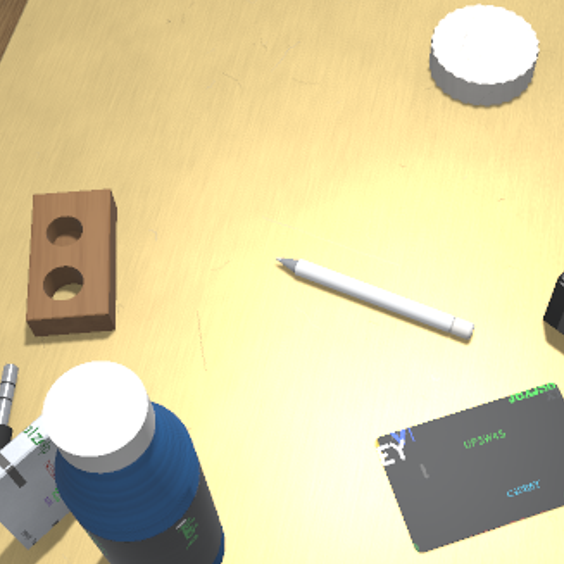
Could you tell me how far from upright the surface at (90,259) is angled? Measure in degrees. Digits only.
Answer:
90
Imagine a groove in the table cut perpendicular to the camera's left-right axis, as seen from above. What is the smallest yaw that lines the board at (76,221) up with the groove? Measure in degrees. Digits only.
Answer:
1
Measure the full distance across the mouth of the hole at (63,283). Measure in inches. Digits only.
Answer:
0.7
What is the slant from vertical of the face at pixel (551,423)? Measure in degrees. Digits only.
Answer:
90
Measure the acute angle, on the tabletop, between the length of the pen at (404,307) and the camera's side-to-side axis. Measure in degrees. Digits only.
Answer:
25
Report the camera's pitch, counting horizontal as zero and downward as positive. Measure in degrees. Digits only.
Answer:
58
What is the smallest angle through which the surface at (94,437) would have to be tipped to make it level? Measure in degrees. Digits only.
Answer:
0
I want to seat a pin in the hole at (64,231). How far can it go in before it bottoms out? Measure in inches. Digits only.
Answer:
0.5
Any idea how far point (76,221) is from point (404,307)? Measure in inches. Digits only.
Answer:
6.3
